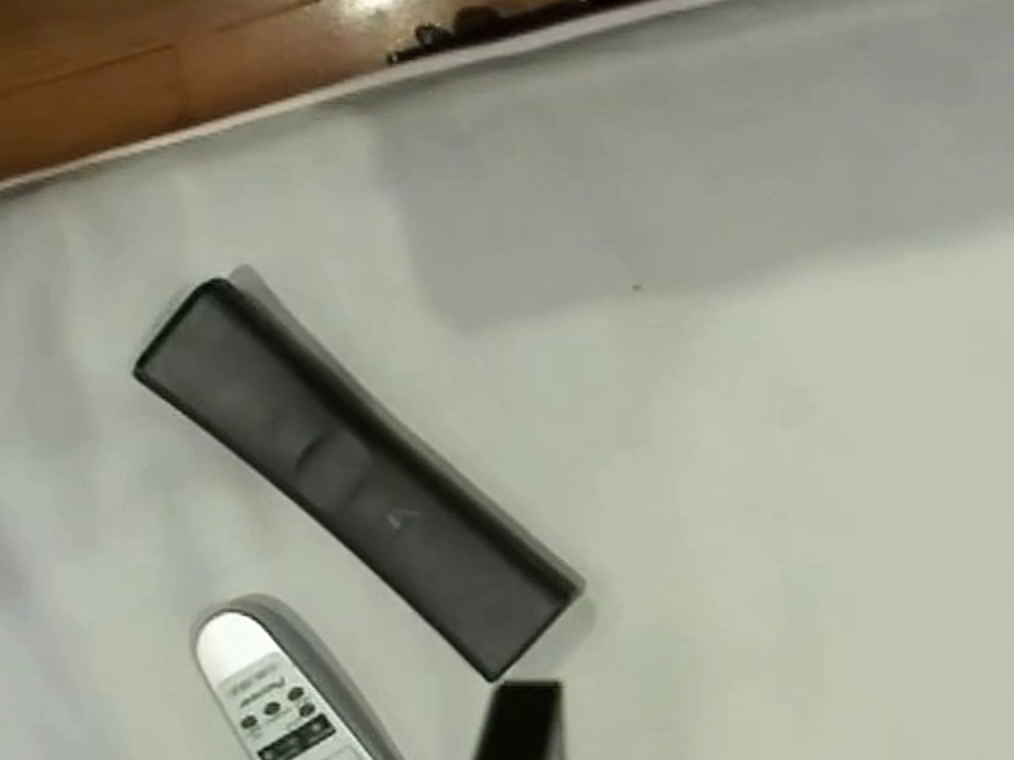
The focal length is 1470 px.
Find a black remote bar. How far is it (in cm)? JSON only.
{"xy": [359, 481], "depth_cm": 58.5}
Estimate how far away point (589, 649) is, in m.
0.61
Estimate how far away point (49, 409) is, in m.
0.61
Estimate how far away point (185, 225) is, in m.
0.59
